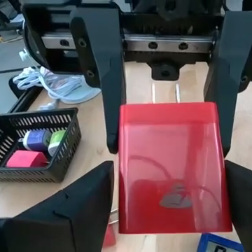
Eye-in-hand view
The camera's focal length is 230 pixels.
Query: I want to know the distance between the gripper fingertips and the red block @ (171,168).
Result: 13 millimetres.
